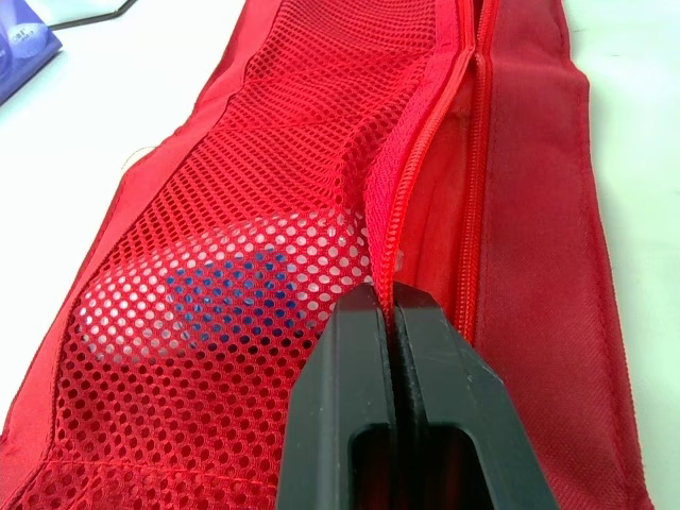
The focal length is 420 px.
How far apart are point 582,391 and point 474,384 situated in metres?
0.051

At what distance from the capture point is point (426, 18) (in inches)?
7.07

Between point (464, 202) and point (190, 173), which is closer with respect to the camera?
point (464, 202)

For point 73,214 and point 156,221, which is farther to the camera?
point 73,214

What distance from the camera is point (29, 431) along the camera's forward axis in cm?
11.8

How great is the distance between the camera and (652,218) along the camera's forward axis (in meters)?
0.121

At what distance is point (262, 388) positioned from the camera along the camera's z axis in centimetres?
10.6

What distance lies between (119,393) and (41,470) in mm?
25

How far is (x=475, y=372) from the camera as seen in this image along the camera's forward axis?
6.4 cm

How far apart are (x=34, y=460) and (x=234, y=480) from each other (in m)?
0.060

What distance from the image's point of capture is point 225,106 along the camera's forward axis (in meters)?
0.194

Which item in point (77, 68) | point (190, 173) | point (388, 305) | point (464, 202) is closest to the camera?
point (388, 305)

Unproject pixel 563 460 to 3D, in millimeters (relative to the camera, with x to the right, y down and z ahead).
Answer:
(47, 44, 89)

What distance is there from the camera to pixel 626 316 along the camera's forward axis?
10.6cm

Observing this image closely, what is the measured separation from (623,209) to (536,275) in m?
0.040

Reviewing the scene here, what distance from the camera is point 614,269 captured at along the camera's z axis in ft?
0.374

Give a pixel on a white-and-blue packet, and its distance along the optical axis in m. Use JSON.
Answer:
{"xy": [201, 288], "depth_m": 0.121}

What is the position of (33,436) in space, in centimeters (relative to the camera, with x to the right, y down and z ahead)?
(-8.6, 5.0, 11.6)
